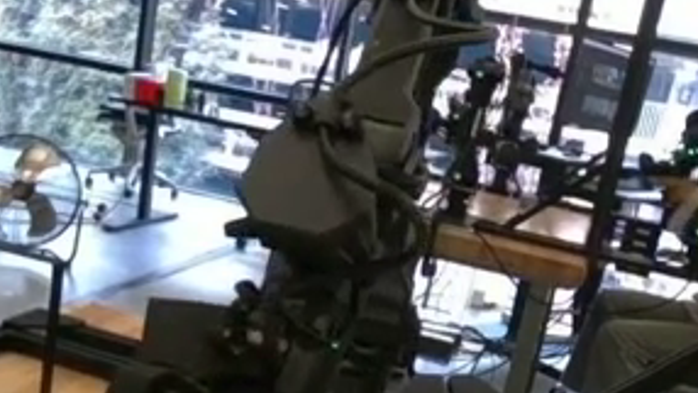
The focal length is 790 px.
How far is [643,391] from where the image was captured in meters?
0.648

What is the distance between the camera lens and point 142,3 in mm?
5084

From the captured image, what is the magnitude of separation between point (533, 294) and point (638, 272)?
1.221 ft

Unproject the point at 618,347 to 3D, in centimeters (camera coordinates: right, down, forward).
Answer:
(80.0, 44.8, 227.9)

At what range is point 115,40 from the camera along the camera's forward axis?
5.145 m

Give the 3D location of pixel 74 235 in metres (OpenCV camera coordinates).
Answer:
(-1.366, 0.203, 3.997)

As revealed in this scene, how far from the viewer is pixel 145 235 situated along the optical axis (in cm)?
455.9

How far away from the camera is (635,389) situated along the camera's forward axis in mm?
651

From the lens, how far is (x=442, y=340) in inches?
115.91

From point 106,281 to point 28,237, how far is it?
21.32 inches

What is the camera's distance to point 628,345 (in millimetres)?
2258

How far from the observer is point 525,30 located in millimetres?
4413

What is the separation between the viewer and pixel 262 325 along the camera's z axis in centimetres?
39.8

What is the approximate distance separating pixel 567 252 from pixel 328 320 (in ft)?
5.449

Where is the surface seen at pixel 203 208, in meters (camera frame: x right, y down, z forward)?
(-0.929, 0.090, 5.160)
